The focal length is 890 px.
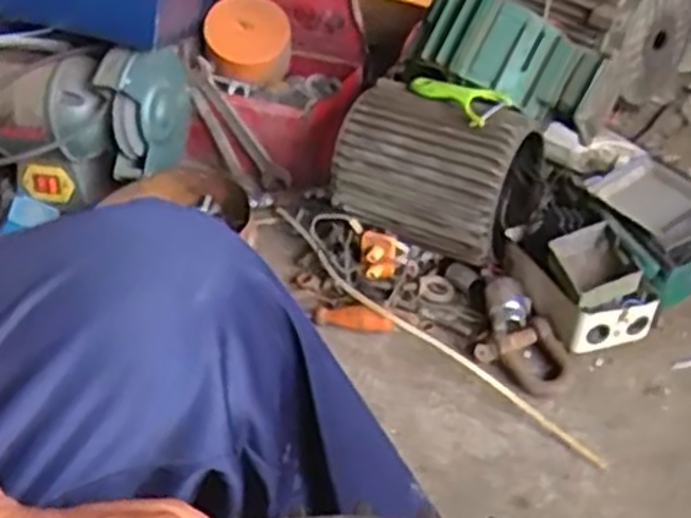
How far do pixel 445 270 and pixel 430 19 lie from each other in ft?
1.07

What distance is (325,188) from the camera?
1170mm

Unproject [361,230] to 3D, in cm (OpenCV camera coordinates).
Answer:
(1.9, -3.4, 105.6)

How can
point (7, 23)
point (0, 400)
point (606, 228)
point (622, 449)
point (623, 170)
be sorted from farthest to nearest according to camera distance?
point (7, 23) > point (623, 170) > point (606, 228) > point (622, 449) > point (0, 400)

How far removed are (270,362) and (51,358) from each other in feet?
0.33

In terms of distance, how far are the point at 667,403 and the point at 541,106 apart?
1.188 feet

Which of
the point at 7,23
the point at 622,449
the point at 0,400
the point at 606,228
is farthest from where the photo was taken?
the point at 7,23

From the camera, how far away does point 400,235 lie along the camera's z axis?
3.413 feet

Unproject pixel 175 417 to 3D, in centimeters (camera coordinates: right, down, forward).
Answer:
(-6.9, 6.5, 36.6)

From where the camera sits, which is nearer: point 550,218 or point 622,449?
point 622,449

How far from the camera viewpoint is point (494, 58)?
100.3 centimetres

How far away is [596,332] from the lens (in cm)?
92.4

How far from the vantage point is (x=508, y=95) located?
1014mm

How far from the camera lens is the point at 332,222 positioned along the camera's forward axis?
3.494 ft

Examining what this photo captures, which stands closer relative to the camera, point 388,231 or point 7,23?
point 388,231

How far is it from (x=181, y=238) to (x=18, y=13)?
889 mm

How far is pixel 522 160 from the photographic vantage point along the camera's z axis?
3.595 ft

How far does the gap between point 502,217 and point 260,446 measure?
0.73m

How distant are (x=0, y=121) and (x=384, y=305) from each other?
1.796 ft

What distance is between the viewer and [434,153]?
1.00 meters

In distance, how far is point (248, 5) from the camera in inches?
49.65

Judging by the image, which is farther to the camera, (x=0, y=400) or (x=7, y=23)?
(x=7, y=23)

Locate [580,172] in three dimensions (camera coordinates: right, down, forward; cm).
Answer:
(31.2, -11.5, 116.4)
